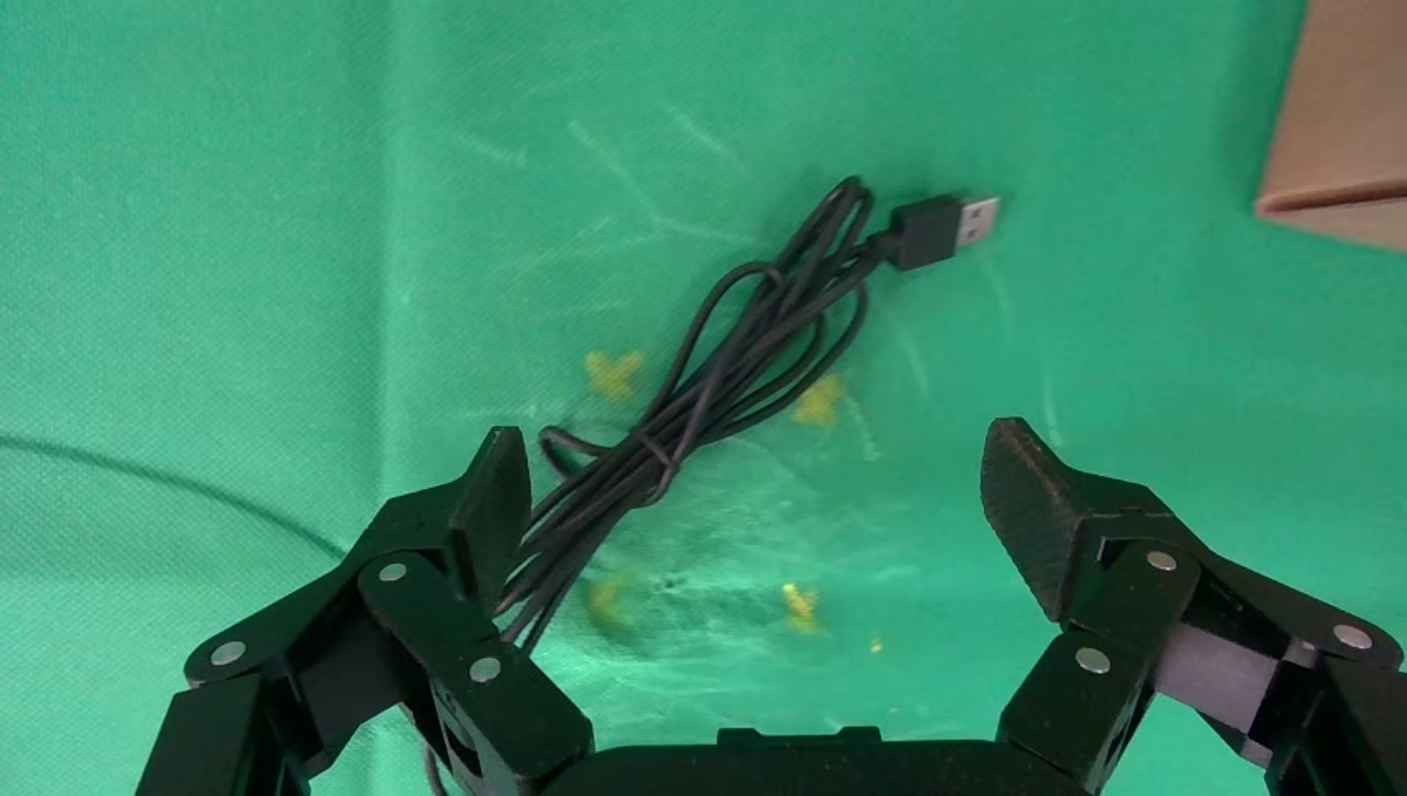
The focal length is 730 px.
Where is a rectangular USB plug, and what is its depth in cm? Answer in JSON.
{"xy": [944, 224], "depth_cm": 18.3}
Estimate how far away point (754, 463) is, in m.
0.20
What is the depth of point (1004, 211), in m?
0.20
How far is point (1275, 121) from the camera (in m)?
0.20
